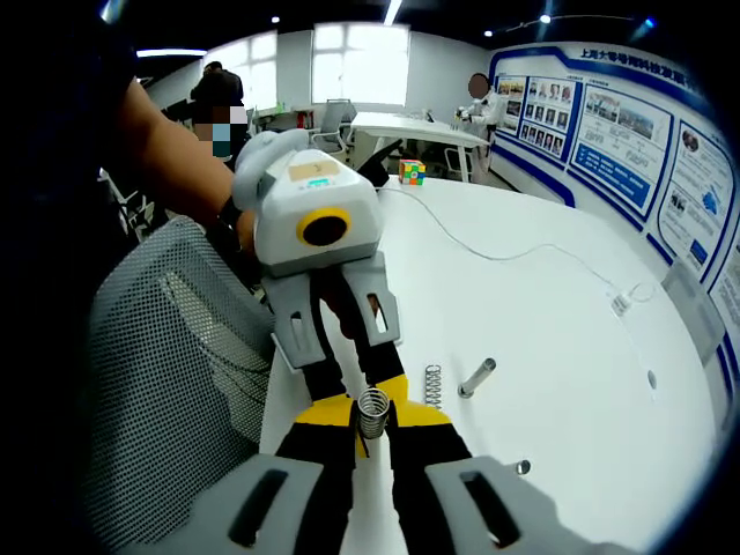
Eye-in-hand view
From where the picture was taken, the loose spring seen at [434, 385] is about 215 millimetres away.
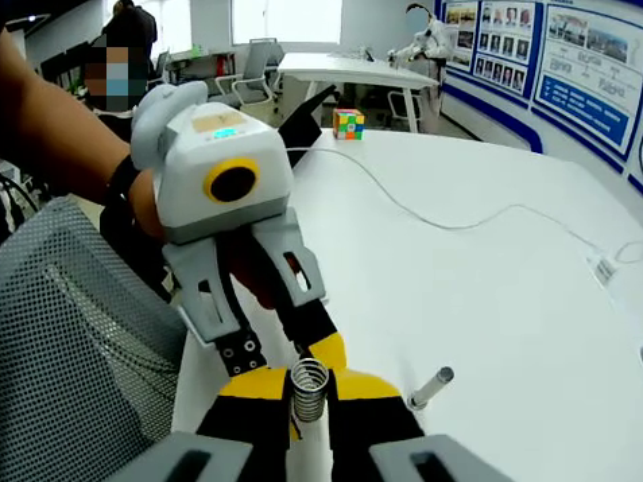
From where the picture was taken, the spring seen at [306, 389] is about 109 millimetres away.
